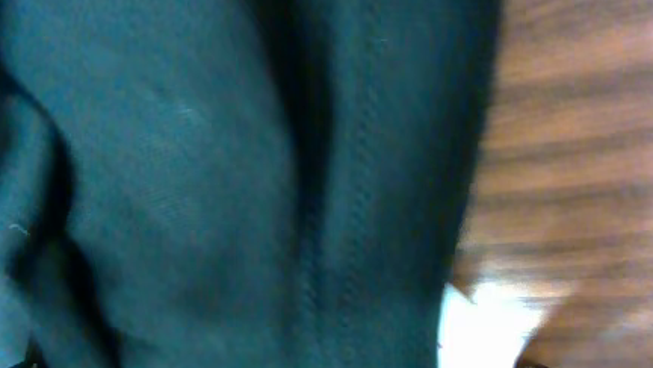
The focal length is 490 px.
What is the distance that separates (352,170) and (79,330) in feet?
0.195

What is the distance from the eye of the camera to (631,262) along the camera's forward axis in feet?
0.282

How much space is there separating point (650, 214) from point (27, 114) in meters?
0.105

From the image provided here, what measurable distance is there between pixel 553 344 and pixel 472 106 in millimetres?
48

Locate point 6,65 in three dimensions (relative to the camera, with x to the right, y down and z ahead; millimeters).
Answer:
(-55, -20, 79)

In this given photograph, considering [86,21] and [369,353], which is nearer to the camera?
[86,21]

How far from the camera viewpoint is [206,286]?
0.283 feet

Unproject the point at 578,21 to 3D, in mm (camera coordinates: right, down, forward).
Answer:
(36, -23, 76)

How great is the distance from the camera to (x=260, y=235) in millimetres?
83

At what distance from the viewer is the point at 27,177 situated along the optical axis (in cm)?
8.2

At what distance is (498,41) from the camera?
0.079m

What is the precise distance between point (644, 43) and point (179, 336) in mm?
89

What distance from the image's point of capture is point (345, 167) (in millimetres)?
81

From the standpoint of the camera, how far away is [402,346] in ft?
0.313

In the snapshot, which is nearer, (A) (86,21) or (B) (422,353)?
(A) (86,21)

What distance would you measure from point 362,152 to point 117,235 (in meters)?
0.046

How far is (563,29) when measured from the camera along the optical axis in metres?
0.076

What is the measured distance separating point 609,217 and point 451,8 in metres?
0.043

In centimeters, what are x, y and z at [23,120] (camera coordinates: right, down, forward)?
(-5.3, -1.1, 8.1)

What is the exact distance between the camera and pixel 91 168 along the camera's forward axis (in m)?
0.083
